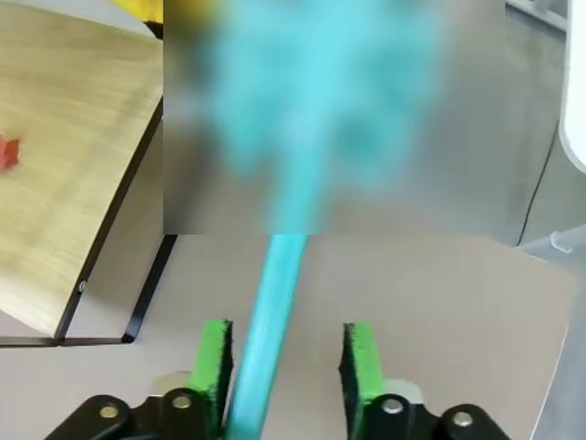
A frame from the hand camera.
farther of the spot at pixel 523,28 and the spot at pixel 121,123 = spot at pixel 523,28
camera depth of the spot at pixel 549,411 (inches) = 42.8
3D dist the spot at pixel 117,353 to the spot at pixel 501,286 (inches) = 13.8
the spot at pixel 72,70 vs the spot at pixel 117,353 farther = spot at pixel 117,353
the spot at pixel 501,286 observed depth (inches) = 15.8
the spot at pixel 419,373 camera distance (inches) = 15.4
